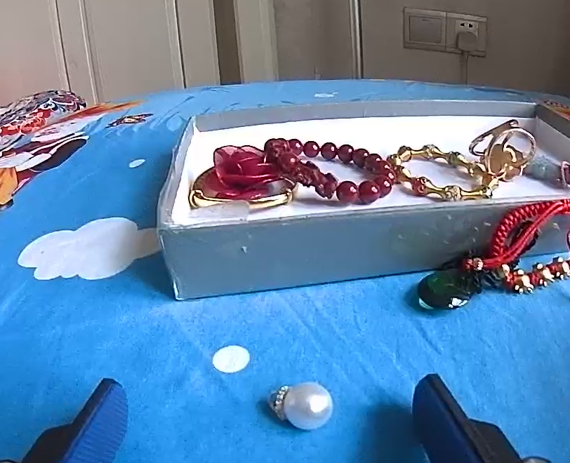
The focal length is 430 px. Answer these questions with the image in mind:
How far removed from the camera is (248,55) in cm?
83.2

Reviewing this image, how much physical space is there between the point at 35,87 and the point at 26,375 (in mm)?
1096

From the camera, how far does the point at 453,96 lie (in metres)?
0.475

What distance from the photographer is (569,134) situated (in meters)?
0.289

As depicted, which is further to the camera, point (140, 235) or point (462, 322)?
point (140, 235)

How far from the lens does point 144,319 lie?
0.531 ft

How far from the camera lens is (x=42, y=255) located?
0.693ft

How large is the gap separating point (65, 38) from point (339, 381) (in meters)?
1.078

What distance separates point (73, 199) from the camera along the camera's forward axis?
27.3 cm

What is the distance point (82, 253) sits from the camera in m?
0.208

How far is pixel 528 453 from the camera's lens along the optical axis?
0.099 meters

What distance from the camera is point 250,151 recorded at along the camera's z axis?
241mm

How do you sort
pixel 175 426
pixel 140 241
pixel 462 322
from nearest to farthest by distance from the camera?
pixel 175 426 → pixel 462 322 → pixel 140 241

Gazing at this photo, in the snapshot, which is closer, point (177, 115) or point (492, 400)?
point (492, 400)

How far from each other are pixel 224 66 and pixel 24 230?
735 millimetres

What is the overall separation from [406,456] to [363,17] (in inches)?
34.47

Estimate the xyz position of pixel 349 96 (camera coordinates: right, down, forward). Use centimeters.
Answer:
(7.3, -15.2, 46.6)

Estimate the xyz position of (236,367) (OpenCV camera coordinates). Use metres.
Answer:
(-0.016, 0.045, 0.139)

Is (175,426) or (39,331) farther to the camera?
(39,331)

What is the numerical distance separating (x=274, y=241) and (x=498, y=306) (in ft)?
0.304

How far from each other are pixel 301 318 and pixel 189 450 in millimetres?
65

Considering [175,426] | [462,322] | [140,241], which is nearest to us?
[175,426]

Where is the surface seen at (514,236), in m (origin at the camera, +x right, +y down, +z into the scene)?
(0.096, 0.000, 0.164)
